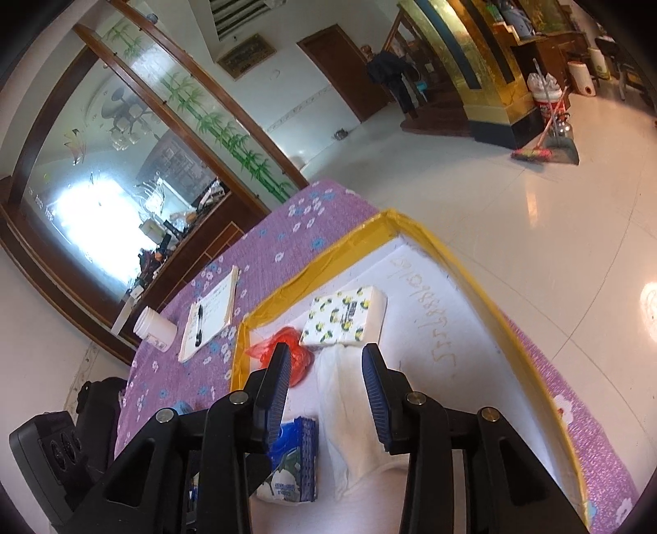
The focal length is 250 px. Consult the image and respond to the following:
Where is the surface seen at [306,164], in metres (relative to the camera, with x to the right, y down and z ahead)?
(-0.325, -2.147, 4.156)

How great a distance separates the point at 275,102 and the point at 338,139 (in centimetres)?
133.9

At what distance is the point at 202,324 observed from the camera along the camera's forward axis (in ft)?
1.62

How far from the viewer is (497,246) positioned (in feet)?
3.32

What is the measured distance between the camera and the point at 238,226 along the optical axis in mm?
1171

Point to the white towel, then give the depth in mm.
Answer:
(349, 415), 158 mm

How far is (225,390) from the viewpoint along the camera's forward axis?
30.3cm

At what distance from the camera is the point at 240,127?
1.06 metres

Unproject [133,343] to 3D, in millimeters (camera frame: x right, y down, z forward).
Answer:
(-1298, 405, 1324)

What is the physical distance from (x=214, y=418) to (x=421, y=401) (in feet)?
0.22

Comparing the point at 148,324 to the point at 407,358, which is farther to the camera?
the point at 148,324

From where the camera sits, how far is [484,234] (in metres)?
1.10

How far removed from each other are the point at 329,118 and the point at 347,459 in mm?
4847

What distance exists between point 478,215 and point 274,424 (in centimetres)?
148.5

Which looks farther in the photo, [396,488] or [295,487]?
[295,487]

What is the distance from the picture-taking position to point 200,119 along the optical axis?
3.149 feet

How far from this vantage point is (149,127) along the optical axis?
208.8cm

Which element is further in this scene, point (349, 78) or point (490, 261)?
point (349, 78)
